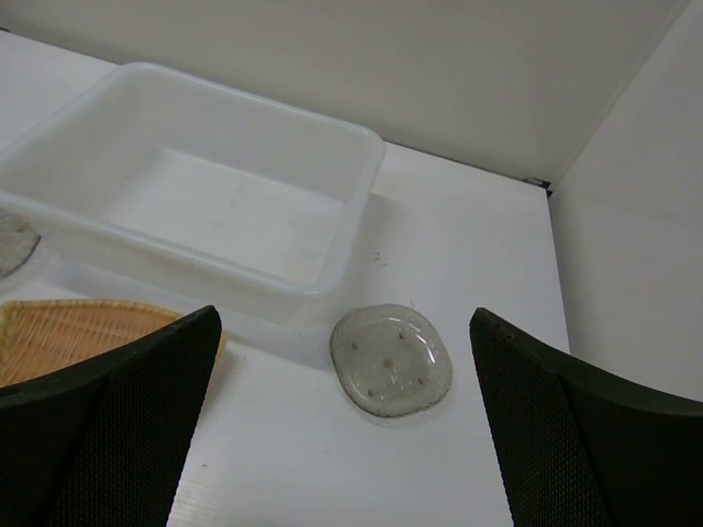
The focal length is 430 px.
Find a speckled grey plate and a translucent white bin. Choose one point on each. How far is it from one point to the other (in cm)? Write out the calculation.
Speckled grey plate: at (391, 361), depth: about 53.3 cm
Translucent white bin: at (218, 194), depth: about 64.9 cm
Difference across the image: about 33.8 cm
Depth difference = 64.9 - 53.3 = 11.6 cm
Distance = sqrt(difference across the image^2 + depth difference^2) = sqrt(33.8^2 + 11.6^2) = 35.7 cm
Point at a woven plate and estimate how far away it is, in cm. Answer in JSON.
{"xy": [47, 335], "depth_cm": 45.1}
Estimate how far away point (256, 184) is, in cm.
67.8
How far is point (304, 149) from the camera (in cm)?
65.4
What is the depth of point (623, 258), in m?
0.594
